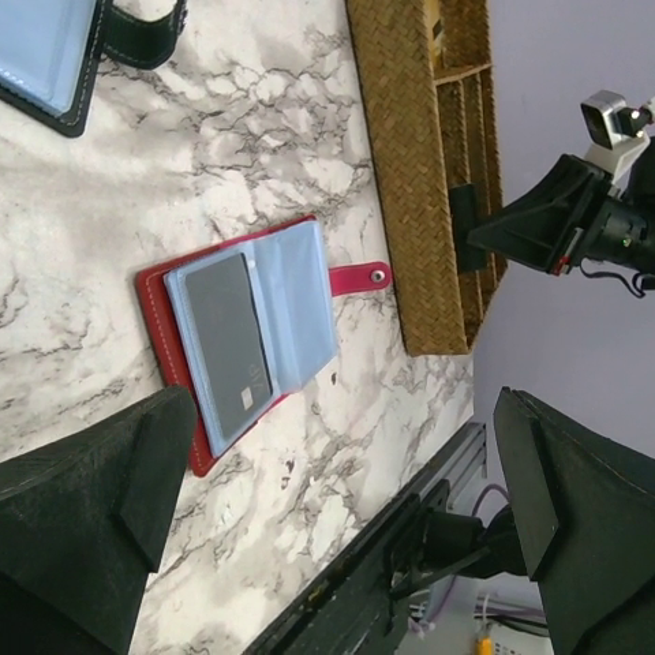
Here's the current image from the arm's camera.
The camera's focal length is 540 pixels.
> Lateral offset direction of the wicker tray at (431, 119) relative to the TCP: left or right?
Right.
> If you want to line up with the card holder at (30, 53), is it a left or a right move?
Left.
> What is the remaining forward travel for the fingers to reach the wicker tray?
12.5 inches.
